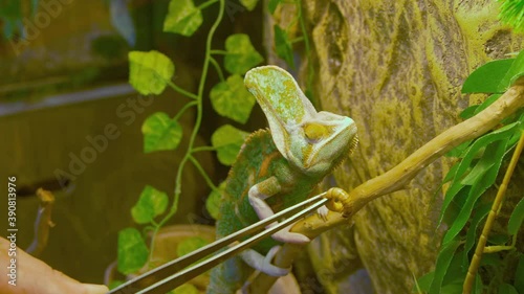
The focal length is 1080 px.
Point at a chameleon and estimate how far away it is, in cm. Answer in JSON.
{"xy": [278, 171], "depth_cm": 67.2}
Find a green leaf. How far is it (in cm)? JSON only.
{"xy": [478, 184], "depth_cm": 60.5}
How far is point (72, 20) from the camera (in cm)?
73.6
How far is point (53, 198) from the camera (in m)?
0.728
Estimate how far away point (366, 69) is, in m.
0.737
